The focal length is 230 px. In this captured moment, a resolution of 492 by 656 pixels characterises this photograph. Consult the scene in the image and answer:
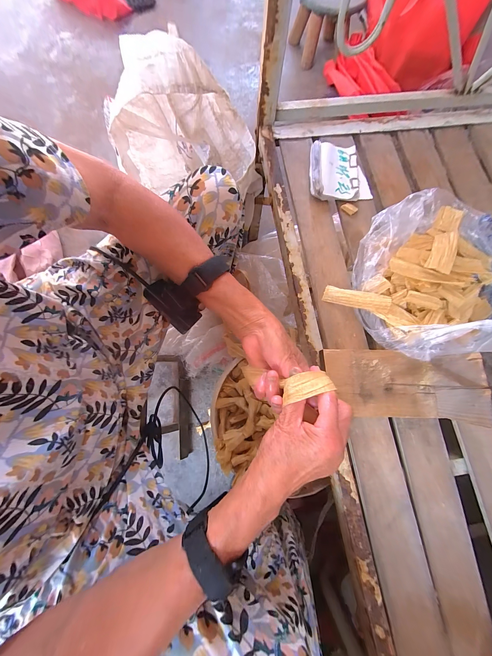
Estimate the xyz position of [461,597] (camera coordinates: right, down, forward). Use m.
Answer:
(0.261, 0.326, 0.278)

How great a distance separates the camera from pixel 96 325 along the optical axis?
300 millimetres

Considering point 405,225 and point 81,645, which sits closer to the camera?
point 81,645

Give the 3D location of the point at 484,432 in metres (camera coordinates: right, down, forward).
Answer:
(0.323, 0.142, 0.312)

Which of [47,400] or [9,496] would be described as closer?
[9,496]

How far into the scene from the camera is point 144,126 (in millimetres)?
328

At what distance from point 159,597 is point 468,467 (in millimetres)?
388

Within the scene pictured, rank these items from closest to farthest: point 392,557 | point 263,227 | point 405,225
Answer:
point 392,557 < point 405,225 < point 263,227

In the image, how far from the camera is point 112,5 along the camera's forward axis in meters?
0.81

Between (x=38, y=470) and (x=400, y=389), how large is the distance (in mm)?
383

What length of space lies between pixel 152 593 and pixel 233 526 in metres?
0.08

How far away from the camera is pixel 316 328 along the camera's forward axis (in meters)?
0.34

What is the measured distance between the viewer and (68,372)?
0.23m

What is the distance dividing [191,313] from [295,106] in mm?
428

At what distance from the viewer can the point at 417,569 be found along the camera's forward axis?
0.28 metres

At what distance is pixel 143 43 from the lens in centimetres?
29.0

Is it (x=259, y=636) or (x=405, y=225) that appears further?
(x=405, y=225)

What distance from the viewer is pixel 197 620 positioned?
208 mm

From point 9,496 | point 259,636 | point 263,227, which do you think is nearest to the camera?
point 9,496

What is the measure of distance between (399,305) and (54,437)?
16.63 inches

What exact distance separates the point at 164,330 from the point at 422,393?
354 millimetres

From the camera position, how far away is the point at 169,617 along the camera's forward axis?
0.18 metres

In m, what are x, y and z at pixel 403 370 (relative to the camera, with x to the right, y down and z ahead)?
(0.210, 0.056, 0.307)
